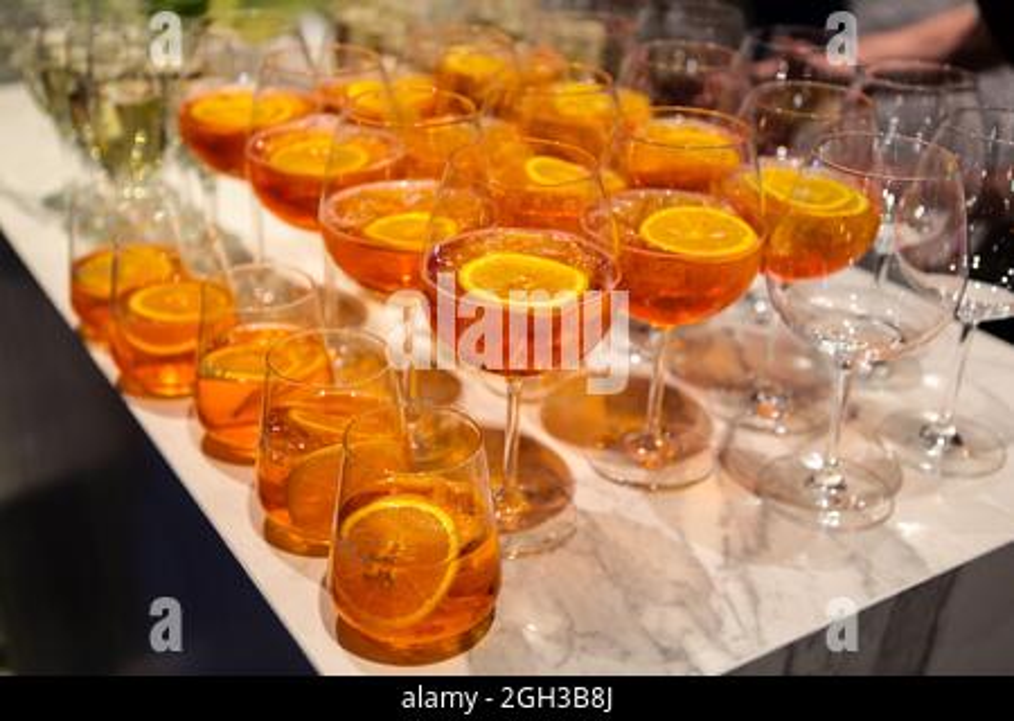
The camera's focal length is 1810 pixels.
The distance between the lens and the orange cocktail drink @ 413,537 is 32.5 in.
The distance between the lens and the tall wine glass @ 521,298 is 34.6 in.
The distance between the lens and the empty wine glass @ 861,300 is 40.0 in.
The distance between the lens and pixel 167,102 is 49.8 in.
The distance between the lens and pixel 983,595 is 36.7 in.
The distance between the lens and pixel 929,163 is 36.8 in.
